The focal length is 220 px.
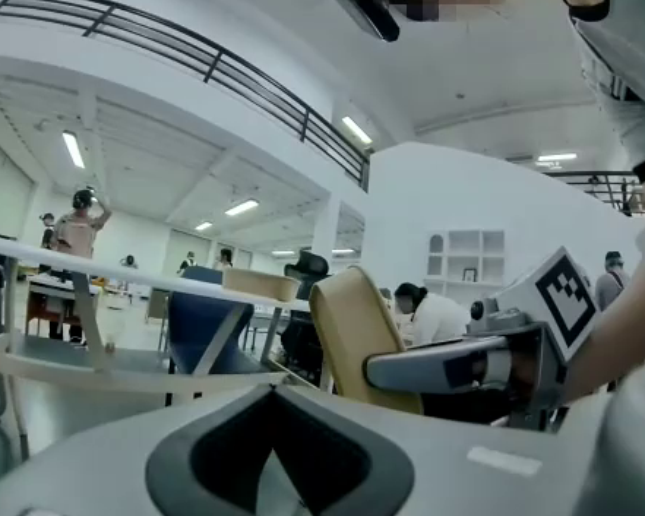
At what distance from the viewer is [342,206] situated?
11.551ft

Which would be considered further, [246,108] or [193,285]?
[246,108]

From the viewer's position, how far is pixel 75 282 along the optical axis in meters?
0.313

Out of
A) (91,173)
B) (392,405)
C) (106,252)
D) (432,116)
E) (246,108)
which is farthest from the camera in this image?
(432,116)

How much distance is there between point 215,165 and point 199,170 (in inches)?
20.60

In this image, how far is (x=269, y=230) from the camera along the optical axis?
16.547 feet

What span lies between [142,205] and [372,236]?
534.0 centimetres

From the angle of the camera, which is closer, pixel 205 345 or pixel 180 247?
pixel 205 345

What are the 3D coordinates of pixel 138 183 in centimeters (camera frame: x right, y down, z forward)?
(-350.5, -159.6, 332.3)

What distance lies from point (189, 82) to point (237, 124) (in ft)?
2.175

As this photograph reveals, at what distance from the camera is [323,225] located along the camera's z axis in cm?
317.1

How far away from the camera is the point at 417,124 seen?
5.527 m

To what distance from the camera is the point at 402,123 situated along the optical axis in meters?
5.237

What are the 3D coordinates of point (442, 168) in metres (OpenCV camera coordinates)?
(1.727, -1.264, 3.029)

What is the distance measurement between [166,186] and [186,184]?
49.7cm

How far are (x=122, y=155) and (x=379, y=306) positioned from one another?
13.911 ft

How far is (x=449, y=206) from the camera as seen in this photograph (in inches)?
111.82

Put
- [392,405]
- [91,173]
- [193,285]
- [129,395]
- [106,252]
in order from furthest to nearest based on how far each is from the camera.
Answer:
1. [106,252]
2. [91,173]
3. [129,395]
4. [193,285]
5. [392,405]

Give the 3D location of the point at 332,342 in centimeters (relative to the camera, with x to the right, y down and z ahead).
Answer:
(1.0, 7.1, 18.0)

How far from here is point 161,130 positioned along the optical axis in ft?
7.017

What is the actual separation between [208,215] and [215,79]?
3.204 meters

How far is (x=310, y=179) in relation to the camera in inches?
112.08

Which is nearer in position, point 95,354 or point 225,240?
point 95,354
